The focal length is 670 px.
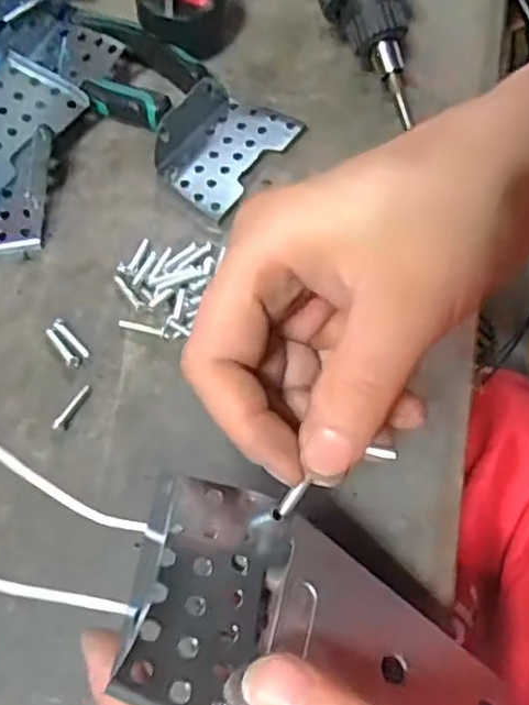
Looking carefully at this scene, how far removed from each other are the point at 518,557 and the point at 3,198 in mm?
326

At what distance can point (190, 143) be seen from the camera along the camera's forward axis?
34.7cm

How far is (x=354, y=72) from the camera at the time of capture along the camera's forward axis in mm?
368

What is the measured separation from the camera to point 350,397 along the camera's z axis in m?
0.175

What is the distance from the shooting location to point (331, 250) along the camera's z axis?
0.600ft

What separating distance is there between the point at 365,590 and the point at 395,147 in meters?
0.130

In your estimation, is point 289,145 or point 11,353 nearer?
point 11,353

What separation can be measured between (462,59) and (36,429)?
28.6 cm

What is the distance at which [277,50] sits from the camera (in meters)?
0.383

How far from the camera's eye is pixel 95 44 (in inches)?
14.17

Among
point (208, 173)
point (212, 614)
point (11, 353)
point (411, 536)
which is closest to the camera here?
point (212, 614)

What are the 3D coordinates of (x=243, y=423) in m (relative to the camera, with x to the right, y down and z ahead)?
(-0.006, 0.020, 0.182)

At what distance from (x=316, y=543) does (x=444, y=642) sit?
0.054 m

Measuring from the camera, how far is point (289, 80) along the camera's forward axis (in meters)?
0.373

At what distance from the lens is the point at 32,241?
324mm

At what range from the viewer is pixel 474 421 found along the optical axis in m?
0.411

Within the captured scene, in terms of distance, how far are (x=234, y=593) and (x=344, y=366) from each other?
6.8cm

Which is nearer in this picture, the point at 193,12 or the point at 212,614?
the point at 212,614

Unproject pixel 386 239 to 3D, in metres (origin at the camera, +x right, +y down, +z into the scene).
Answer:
(0.032, -0.029, 0.177)

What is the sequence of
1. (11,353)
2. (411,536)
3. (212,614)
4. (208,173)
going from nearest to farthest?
1. (212,614)
2. (411,536)
3. (11,353)
4. (208,173)

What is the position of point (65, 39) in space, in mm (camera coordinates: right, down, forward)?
(-99, -155, 367)

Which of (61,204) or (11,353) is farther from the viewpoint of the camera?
(61,204)

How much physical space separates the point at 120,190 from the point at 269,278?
18.1cm
